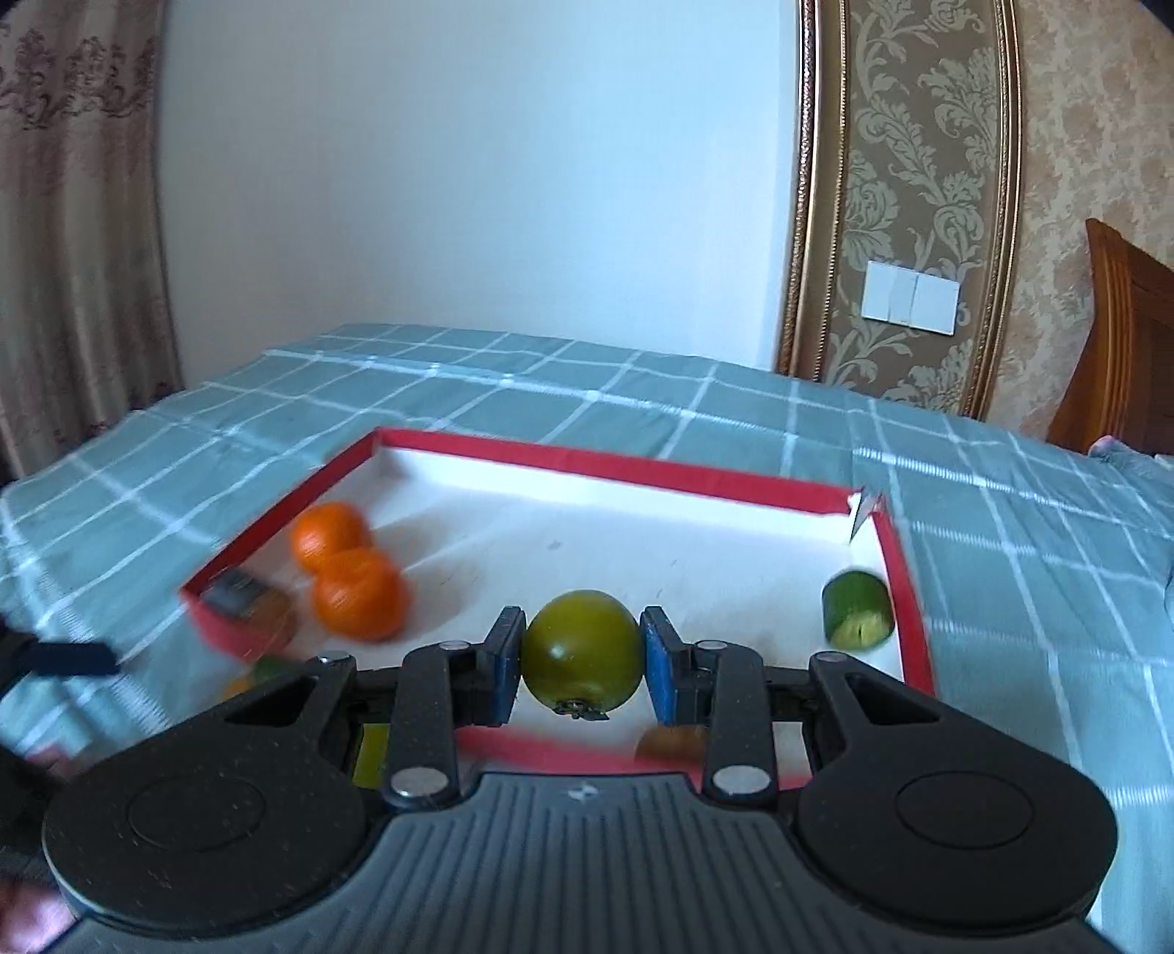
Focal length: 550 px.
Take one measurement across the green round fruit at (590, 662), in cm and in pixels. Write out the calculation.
Real span ≈ 3.1 cm
Endpoints: (539, 611), (628, 700)
Span in the image = √((628 − 539)² + (700 − 611)²) = 126 px
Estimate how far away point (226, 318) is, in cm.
92.8
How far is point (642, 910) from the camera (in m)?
0.038
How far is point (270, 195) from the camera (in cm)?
80.3
